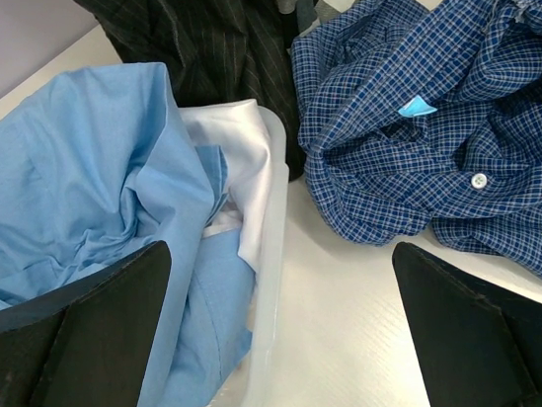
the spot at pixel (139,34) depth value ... 358 mm
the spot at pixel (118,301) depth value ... 105 mm
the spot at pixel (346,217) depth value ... 336 mm
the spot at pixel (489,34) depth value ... 247 mm
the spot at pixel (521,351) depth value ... 69 mm
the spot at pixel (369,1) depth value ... 438 mm
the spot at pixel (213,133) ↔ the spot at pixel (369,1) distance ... 276 mm
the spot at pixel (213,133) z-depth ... 302 mm
